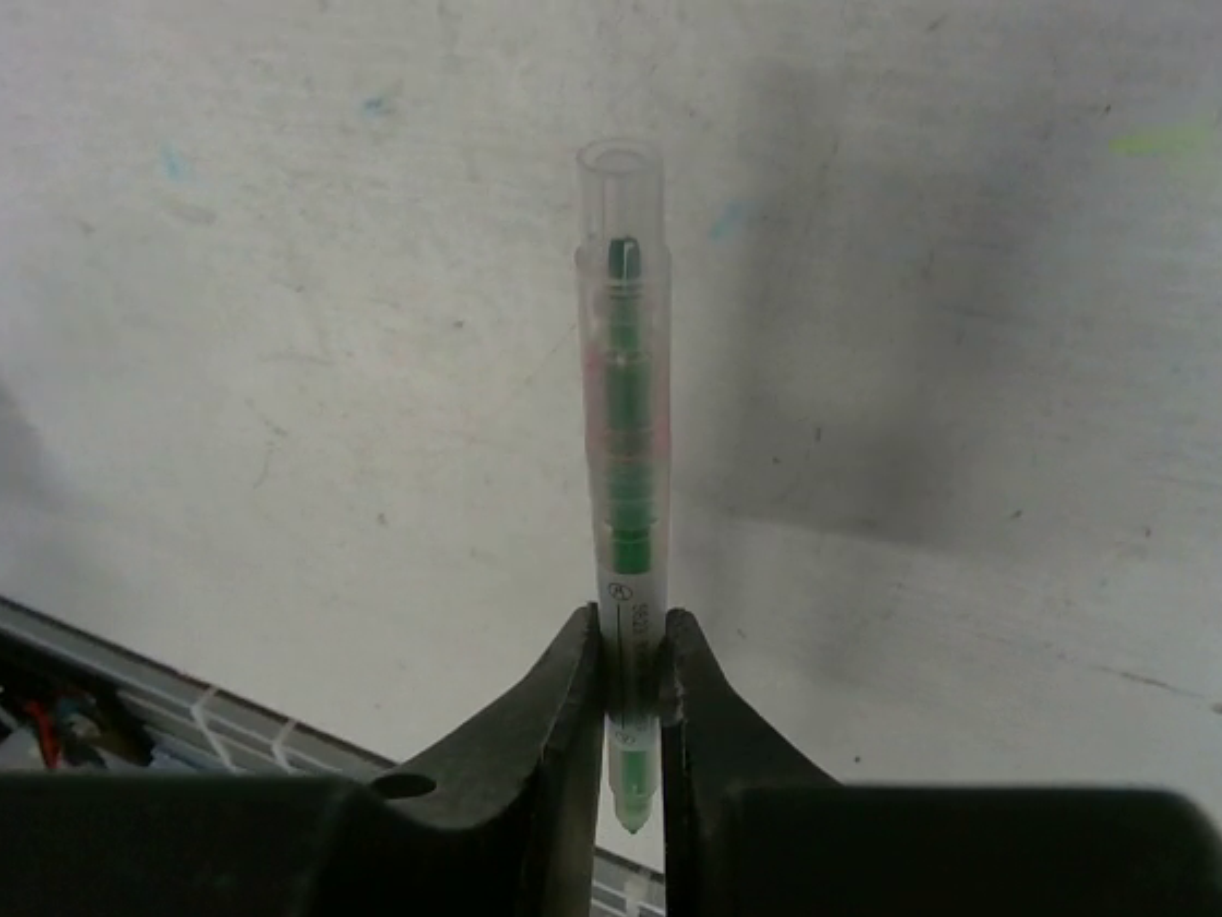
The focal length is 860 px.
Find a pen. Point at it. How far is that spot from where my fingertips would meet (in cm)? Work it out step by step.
Where the fingertips would meet: pixel (636, 632), depth: about 14.9 cm
Pen: pixel (620, 256), depth: about 10.4 cm
Forward = object depth - fingertip depth = 10.4 - 14.9 = -4.5 cm
Right of the fingertips: about 0.0 cm
Down from the fingertips: about -5.1 cm
Total distance = sqrt(forward^2 + right^2 + down^2) = sqrt((-4.5)^2 + 0.0^2 + (-5.1)^2) = 6.8 cm
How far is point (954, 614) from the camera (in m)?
0.159
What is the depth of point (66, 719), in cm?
44.1
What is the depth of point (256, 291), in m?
0.179
